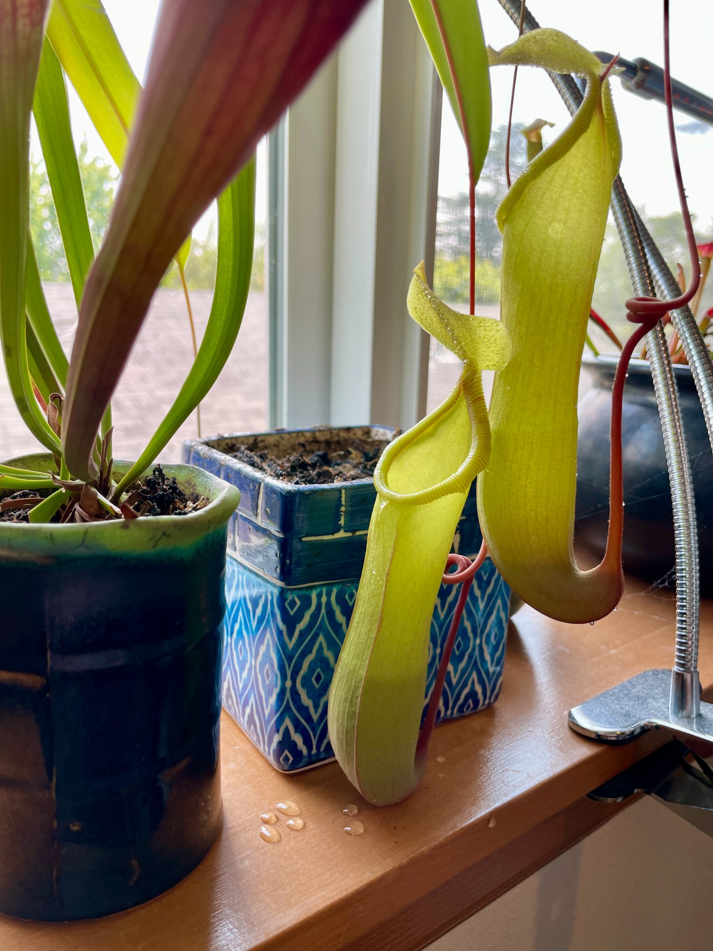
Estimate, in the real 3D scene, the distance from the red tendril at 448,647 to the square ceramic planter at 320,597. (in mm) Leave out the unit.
50
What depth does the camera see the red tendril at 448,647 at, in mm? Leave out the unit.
278
